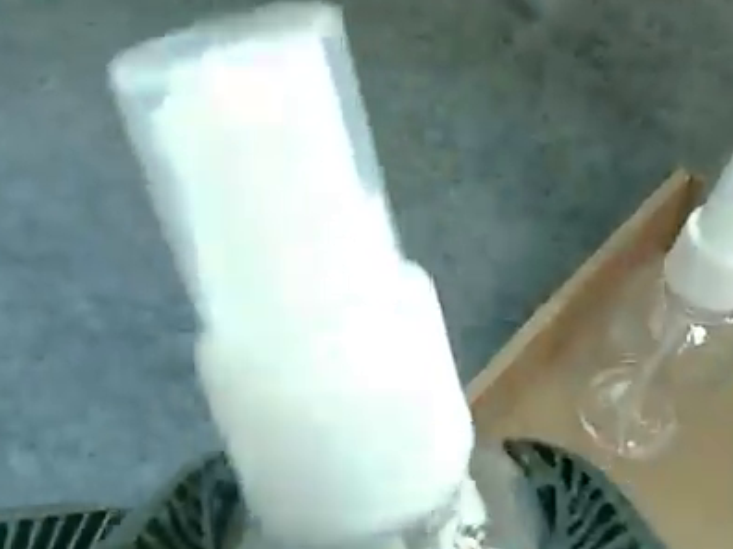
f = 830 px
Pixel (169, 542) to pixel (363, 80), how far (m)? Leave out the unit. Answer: 0.324
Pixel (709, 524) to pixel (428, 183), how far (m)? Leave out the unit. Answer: 0.177
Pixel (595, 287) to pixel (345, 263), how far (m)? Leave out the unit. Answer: 0.241
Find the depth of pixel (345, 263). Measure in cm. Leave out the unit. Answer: 7.9
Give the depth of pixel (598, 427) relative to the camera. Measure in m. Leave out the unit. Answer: 0.302
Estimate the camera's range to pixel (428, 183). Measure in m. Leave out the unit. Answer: 0.364
